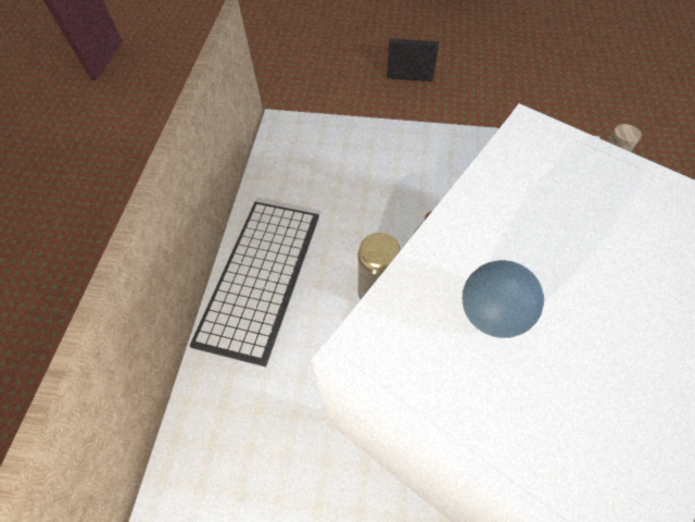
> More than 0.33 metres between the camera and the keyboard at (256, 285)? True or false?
true
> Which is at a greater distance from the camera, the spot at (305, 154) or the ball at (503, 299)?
The spot at (305, 154) is further away.
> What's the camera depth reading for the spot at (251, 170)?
It's roughly 0.912 metres from the lens.
